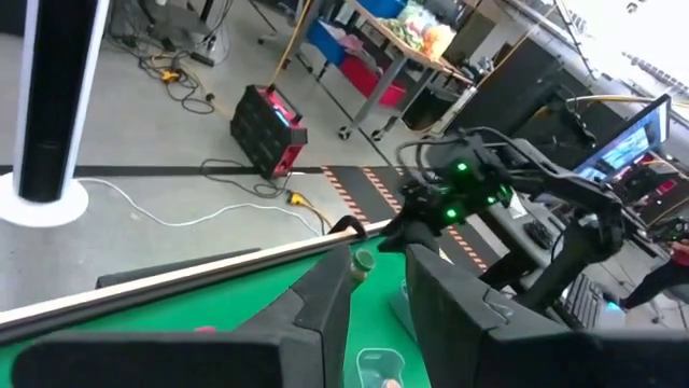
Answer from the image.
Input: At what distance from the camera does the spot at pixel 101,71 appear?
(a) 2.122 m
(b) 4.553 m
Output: a
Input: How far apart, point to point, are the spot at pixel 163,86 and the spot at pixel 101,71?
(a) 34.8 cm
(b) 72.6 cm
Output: a
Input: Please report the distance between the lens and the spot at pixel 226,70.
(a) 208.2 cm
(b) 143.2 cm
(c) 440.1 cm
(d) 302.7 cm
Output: d
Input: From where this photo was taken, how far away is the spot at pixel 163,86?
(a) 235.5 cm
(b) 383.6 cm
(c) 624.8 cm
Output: a
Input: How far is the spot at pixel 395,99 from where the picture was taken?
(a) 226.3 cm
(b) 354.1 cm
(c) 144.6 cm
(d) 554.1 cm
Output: b
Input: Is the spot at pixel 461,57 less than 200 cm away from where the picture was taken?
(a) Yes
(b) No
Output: b
